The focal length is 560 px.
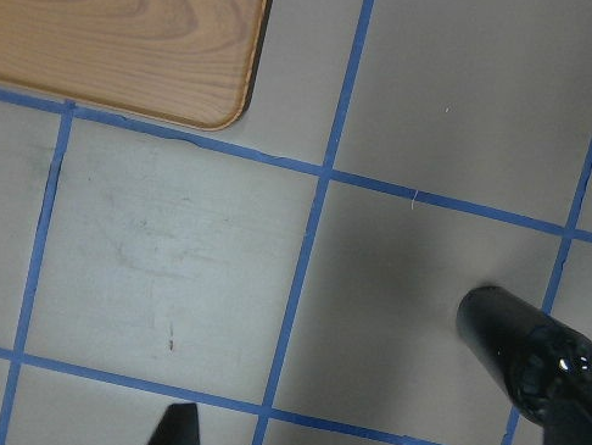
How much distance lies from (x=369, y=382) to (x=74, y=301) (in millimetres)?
291

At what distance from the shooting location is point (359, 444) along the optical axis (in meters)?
0.558

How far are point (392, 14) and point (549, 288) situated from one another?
0.301 metres

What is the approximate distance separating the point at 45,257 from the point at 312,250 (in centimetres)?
24.9

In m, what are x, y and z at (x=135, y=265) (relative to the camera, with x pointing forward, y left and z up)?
(0.539, 0.150, -0.040)

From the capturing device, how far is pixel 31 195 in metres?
0.532

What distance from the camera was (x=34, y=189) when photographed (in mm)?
532

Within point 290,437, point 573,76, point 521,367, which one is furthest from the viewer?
point 290,437

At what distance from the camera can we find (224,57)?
0.513 metres

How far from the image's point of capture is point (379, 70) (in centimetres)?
51.4

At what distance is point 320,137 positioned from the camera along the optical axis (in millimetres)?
522

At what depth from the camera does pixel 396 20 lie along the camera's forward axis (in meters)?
0.508

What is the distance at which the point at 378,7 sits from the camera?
1.663ft

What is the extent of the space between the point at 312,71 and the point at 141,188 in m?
0.191

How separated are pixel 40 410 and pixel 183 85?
33.8cm

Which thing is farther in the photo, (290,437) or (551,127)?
(290,437)

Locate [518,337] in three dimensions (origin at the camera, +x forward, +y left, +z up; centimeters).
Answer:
(40.9, -16.4, -8.4)

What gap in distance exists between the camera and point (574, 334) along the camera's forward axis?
386 mm

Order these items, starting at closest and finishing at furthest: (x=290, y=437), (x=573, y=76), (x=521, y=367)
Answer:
1. (x=521, y=367)
2. (x=573, y=76)
3. (x=290, y=437)

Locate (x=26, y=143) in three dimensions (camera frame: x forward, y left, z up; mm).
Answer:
(526, 246, 73)

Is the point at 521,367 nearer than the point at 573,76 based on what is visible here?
Yes

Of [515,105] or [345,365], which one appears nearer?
[515,105]

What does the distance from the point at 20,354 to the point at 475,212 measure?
453mm
